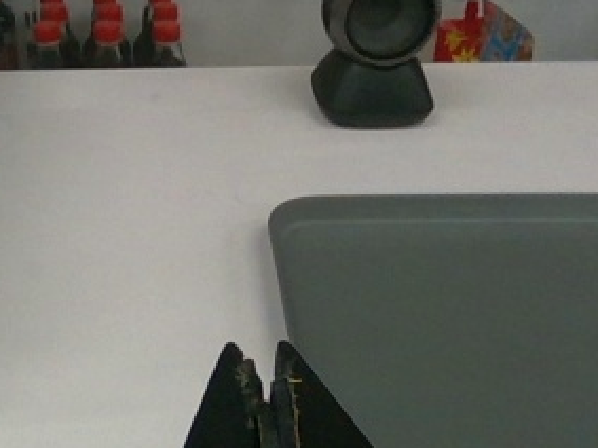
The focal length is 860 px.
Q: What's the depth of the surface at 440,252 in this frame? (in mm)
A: 560 mm
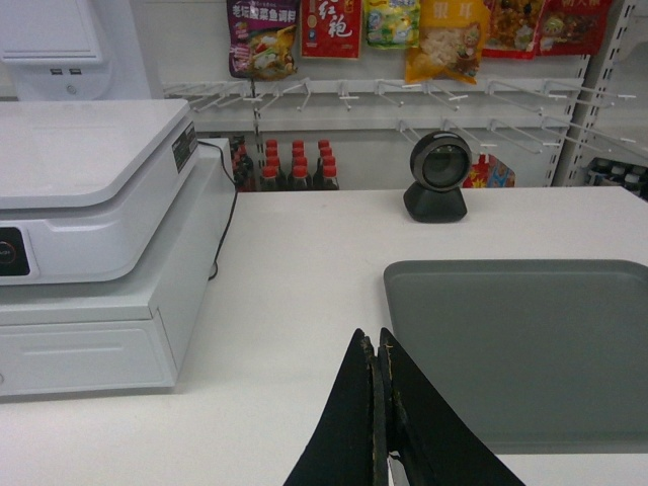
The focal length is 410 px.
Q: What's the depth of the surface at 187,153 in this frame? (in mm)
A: 483 mm
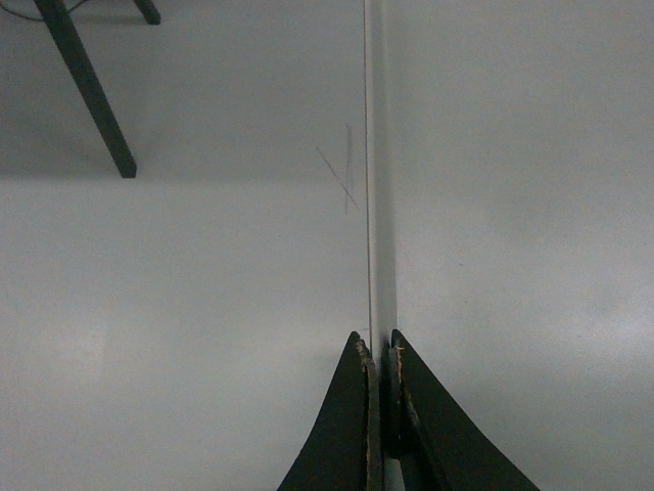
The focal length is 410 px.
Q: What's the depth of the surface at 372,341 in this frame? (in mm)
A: 117 mm
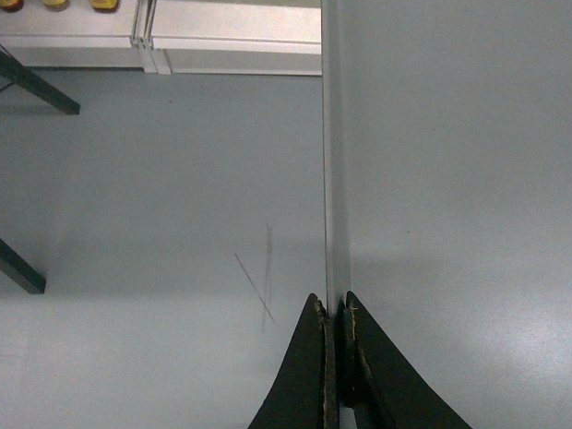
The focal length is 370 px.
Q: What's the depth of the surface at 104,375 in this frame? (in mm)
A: 868 mm
